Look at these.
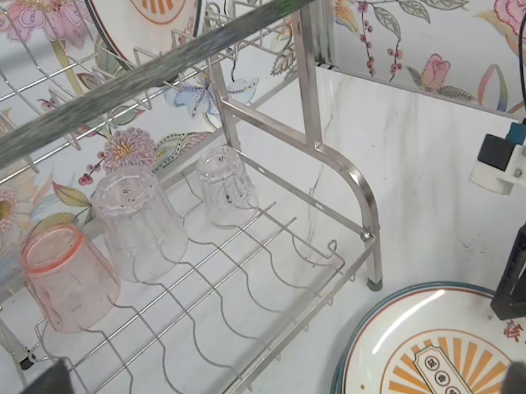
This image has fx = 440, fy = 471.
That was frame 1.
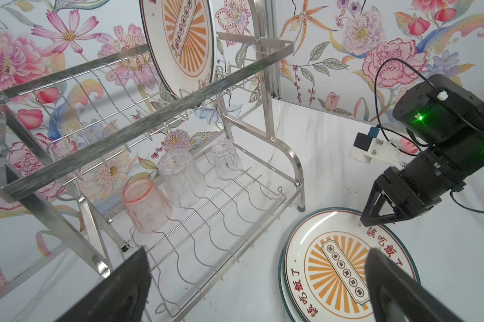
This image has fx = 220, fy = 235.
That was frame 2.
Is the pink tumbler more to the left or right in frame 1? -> left
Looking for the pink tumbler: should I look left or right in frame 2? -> left
